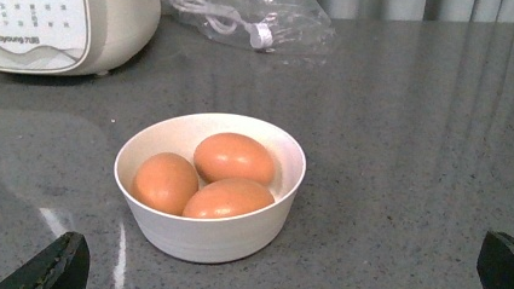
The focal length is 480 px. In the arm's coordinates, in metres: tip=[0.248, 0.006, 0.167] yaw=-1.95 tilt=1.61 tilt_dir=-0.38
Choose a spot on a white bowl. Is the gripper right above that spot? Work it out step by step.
White bowl: pixel (211, 237)
Spot straight below the gripper: below the picture
Gap right in the picture: about -0.024 m
Gap up in the picture: about 0.130 m
Picture right, in the arm's axes = (cos(yaw), sin(yaw)) = (cos(-1.95), sin(-1.95)) = (-0.370, -0.929)
Picture up, in the arm's axes = (-sin(yaw), cos(yaw)) = (0.929, -0.370)
Move = gap right * picture right + gap up * picture up = -0.024 * (-0.370, -0.929) + 0.130 * (0.929, -0.370) = (0.130, -0.026) m
New position = tip + move = (0.248, 0.006) + (0.130, -0.026) = (0.378, -0.020) m
Length of the move = sqrt(0.130^2 + (-0.026)^2) = 0.133 m
Lined up (within 0.02 m)? 0.133 >= 0.02, so no
